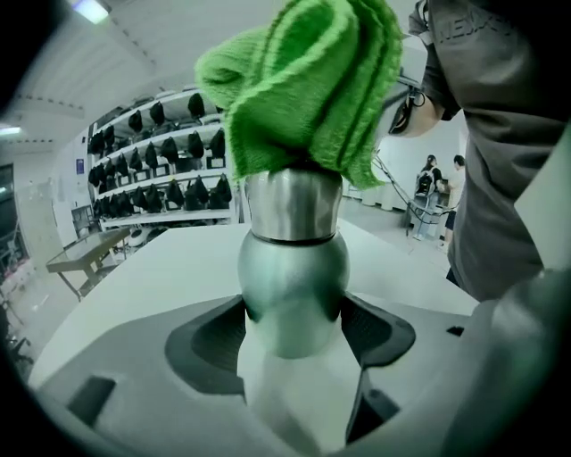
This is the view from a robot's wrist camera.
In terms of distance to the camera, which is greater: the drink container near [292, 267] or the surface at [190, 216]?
the surface at [190, 216]

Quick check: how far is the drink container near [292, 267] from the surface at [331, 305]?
roughly 0.038 m

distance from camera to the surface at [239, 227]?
roughly 0.387 m

